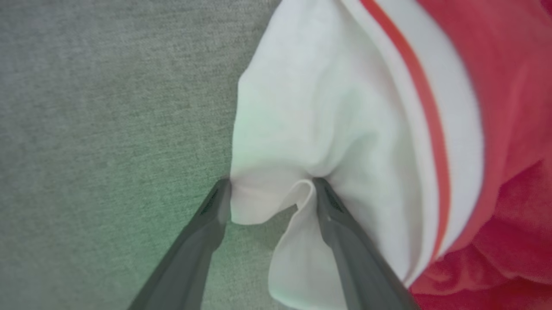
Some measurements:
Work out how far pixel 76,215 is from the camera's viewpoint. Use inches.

3.5 inches.

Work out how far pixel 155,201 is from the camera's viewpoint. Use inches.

3.7 inches.

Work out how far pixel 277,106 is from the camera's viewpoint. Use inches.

3.5 inches.

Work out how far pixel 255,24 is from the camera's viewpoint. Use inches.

3.4 inches.

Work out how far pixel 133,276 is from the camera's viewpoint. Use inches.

3.9 inches.

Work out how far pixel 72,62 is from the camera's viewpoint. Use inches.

3.1 inches.

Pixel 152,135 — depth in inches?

3.5 inches.

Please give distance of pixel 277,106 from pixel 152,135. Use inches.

2.1 inches.

